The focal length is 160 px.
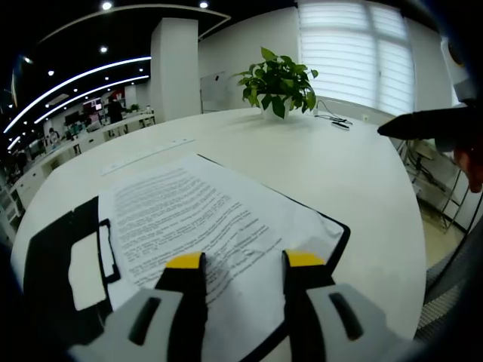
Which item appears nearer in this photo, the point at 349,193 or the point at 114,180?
the point at 349,193

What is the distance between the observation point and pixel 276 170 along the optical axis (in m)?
0.265

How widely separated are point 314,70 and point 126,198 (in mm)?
852

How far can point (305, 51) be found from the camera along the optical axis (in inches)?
62.88

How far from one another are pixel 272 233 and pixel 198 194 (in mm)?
103

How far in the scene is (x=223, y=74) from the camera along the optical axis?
2606 mm

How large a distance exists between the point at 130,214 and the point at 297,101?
78.5 cm

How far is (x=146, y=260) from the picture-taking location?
4.23 inches

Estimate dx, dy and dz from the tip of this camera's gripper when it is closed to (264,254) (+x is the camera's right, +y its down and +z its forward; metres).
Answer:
(0.013, 0.001, 0.002)

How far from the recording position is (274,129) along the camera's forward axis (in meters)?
0.532

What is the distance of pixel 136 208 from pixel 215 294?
5.72 inches

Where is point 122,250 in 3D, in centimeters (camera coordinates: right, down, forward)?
(-12.0, 7.0, 11.1)

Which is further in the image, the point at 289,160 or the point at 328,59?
the point at 328,59

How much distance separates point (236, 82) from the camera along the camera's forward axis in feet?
8.598

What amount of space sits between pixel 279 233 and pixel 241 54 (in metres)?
3.284

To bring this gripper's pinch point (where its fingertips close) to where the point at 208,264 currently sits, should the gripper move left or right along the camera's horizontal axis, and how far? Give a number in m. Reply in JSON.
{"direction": "left", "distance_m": 0.031}

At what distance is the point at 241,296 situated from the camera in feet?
0.285

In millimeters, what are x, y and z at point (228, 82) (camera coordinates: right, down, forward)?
(-296, -1947, 2686)

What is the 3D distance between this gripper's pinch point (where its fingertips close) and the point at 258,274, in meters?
0.019

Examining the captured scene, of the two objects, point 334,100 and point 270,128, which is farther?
point 334,100

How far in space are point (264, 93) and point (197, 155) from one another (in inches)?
19.70

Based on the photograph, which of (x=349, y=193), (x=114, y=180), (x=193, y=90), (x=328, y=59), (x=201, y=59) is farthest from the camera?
(x=201, y=59)

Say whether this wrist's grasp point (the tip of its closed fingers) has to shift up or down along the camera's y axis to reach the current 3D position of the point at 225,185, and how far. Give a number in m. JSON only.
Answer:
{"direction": "up", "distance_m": 0.052}

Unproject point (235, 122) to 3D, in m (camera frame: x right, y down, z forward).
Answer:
(-0.033, -0.259, 0.674)

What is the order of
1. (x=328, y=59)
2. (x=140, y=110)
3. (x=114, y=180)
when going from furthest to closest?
1. (x=140, y=110)
2. (x=328, y=59)
3. (x=114, y=180)

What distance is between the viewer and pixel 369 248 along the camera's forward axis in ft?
0.387

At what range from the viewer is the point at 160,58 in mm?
1727
